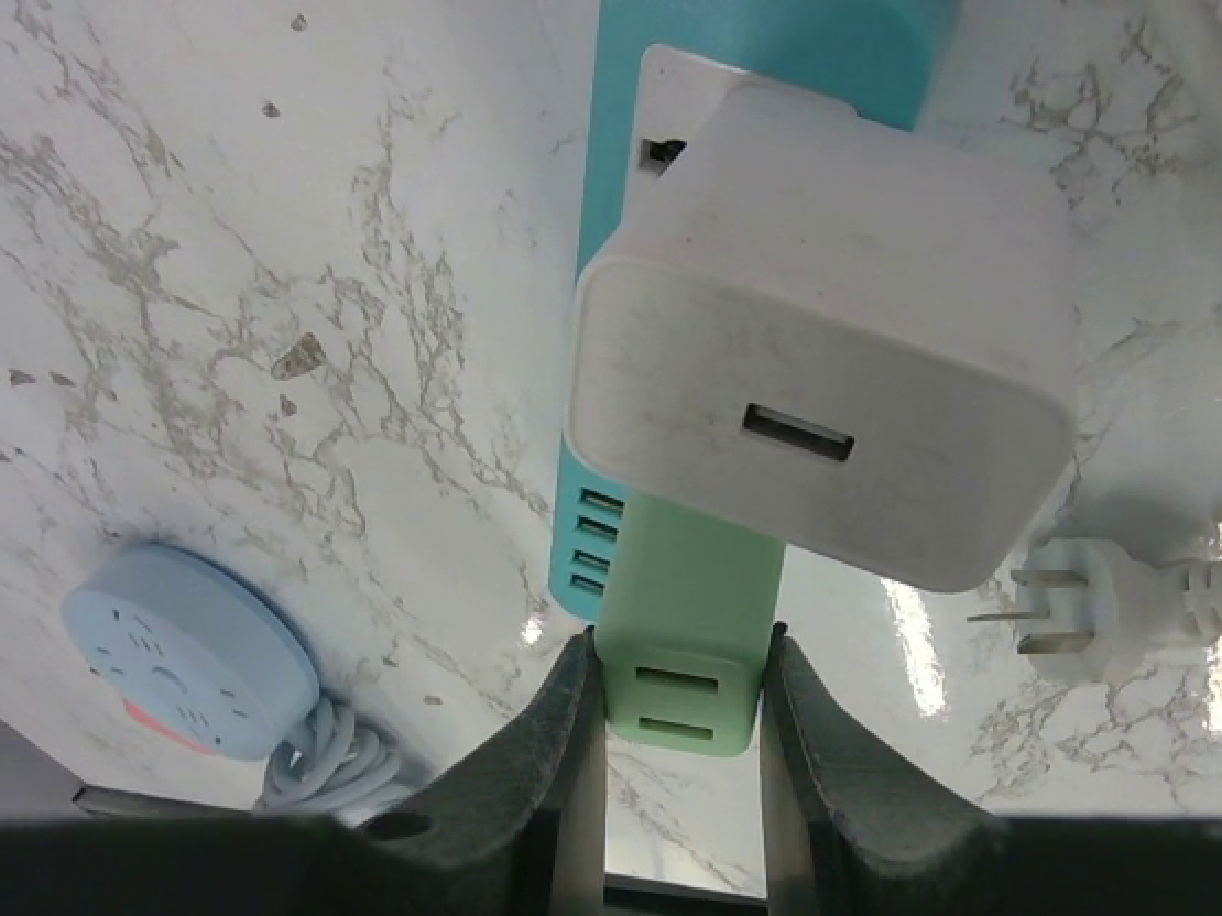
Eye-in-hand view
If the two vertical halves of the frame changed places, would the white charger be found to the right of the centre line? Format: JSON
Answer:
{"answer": "no"}
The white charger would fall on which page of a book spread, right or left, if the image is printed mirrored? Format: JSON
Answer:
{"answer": "left"}
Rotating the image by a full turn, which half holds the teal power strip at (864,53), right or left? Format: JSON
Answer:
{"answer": "right"}
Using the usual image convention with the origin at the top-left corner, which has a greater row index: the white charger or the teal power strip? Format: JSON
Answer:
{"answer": "the white charger"}
